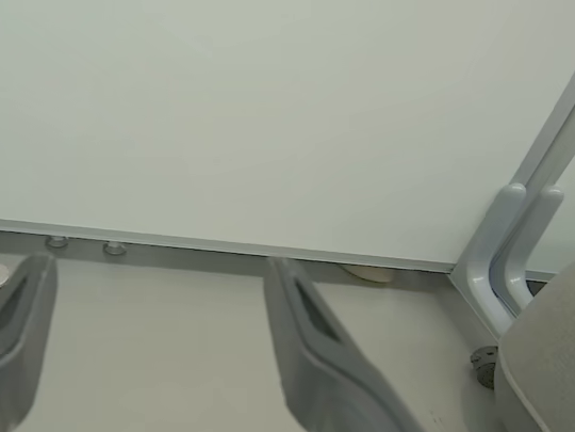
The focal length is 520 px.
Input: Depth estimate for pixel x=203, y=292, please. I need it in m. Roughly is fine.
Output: ~0.81 meters.
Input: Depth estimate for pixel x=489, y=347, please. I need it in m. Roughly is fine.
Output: ~0.85 meters.
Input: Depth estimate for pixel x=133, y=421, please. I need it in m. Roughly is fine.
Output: ~0.58 meters.
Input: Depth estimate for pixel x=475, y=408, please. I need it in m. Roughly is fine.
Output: ~0.79 meters.
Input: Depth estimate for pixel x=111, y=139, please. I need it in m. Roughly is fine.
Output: ~0.66 meters.
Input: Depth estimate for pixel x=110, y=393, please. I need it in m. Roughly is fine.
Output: ~0.60 meters.
